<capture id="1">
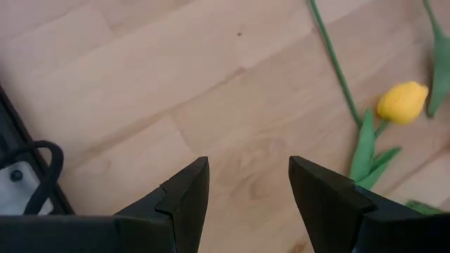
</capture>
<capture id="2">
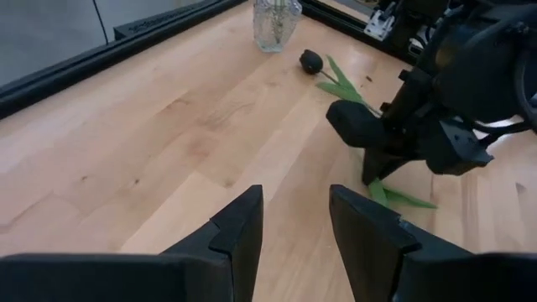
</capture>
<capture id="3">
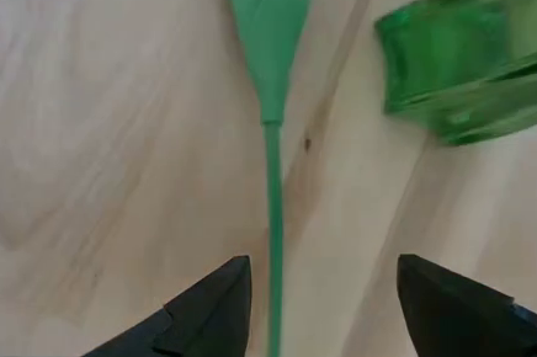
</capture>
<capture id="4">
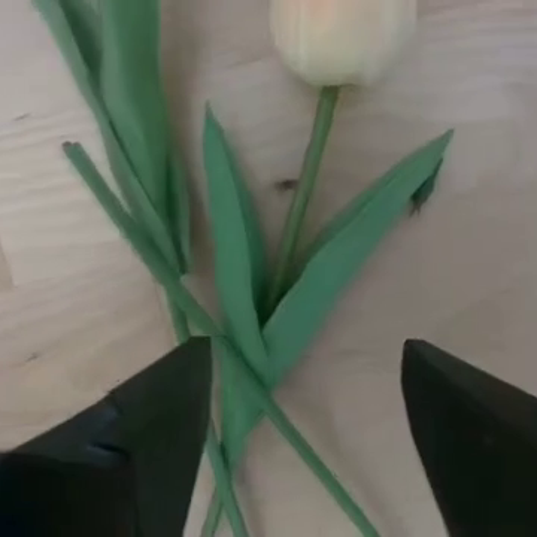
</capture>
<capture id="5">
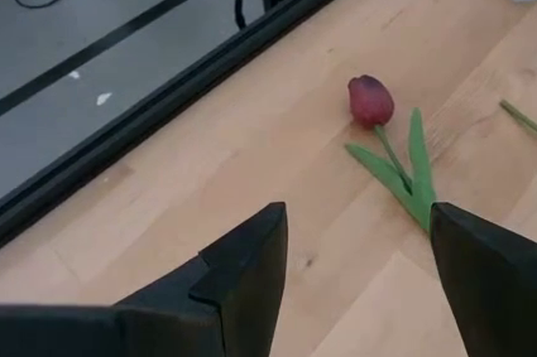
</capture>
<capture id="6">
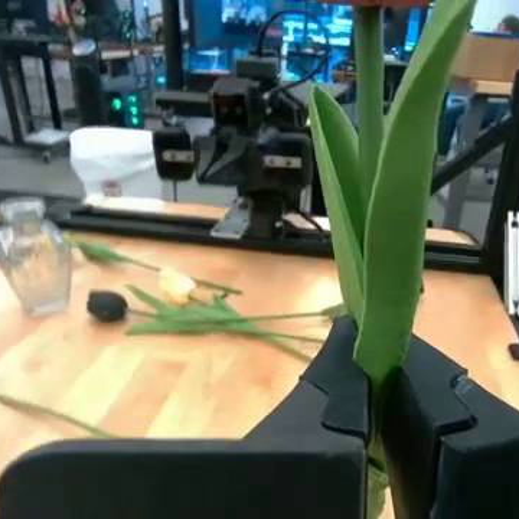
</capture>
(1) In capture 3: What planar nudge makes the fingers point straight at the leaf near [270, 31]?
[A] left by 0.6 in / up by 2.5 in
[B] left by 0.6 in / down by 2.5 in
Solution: A
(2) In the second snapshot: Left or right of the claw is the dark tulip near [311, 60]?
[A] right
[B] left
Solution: A
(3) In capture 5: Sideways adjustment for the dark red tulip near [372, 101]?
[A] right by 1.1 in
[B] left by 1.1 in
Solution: A
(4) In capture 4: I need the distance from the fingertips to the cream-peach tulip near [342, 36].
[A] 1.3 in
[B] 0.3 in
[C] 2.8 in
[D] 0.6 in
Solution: C
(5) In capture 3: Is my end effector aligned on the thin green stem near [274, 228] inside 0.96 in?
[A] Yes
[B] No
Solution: A
